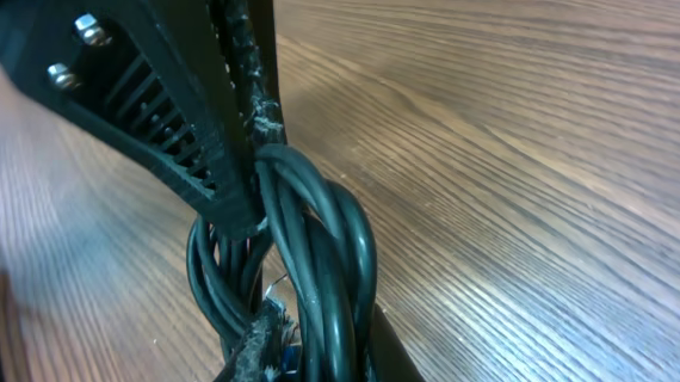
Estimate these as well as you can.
Find the distance between pixel 315,375 and pixel 62,29. [centimeters] Return JSON. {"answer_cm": 9.1}
Find the distance between pixel 247,342 and pixel 605,232. [centimeters] Return JSON. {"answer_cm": 20.0}
Find the distance between pixel 572,364 and pixel 127,300. [centimeters] Return JSON. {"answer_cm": 28.9}
How far back from the lens is pixel 315,375? [centimeters] Return JSON. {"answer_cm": 7.3}
